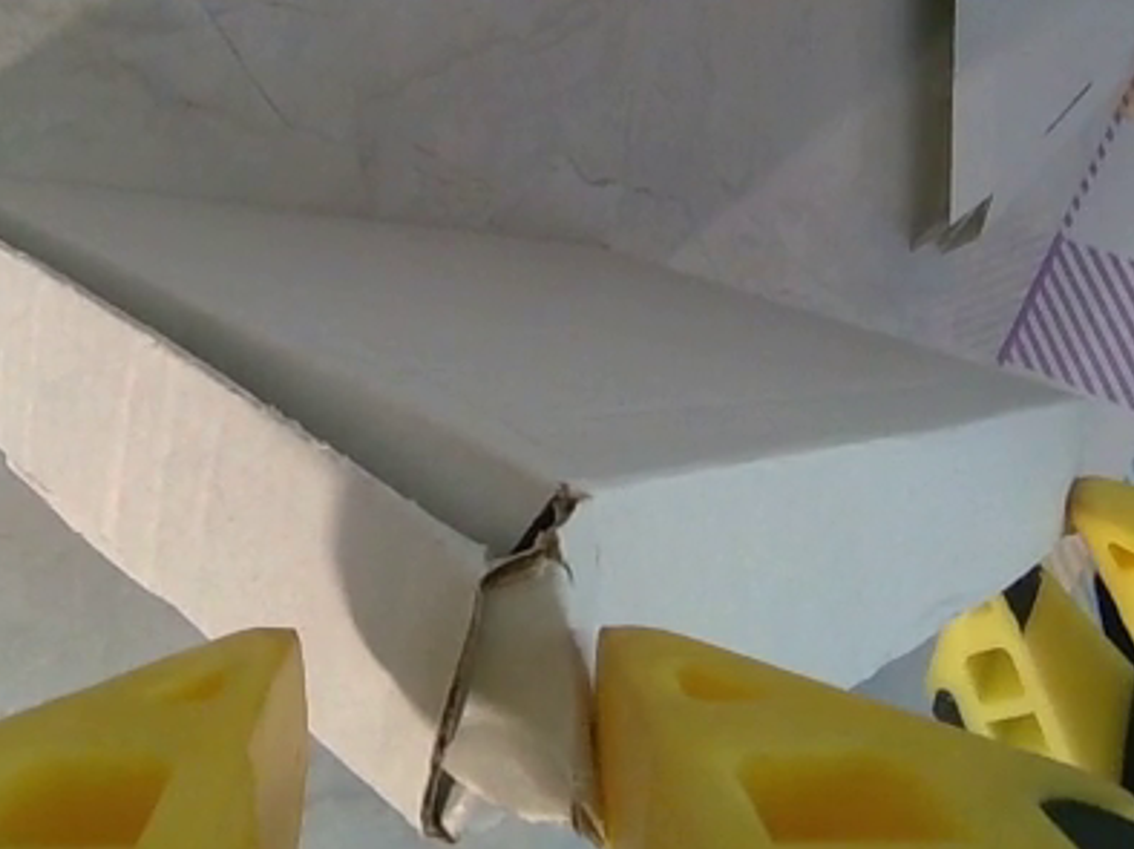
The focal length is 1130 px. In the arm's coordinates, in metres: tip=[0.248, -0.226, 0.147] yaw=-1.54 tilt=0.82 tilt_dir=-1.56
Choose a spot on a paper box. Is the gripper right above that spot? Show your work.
Paper box: pixel (444, 456)
Spot straight below the gripper: (430, 675)
Offset right in the picture ≈ 0.010 m
Offset up in the picture ≈ 0.013 m
Picture right, in the arm's axes = (cos(yaw), sin(yaw)) = (cos(-1.54), sin(-1.54)) = (0.031, -1.000)
Picture up, in the arm's axes = (-sin(yaw), cos(yaw)) = (1.000, 0.031)
Move = offset right × picture right + offset up × picture up = 0.010 × (0.031, -1.000) + 0.013 × (1.000, 0.031) = (0.013, -0.010) m
Goal = tip + move = (0.248, -0.226) + (0.013, -0.010) = (0.261, -0.236) m
Length of the move = √(0.013² + (-0.010)²) = 0.016 m
Lined up (within 0.02 m)? 0.016 < 0.02, so yes
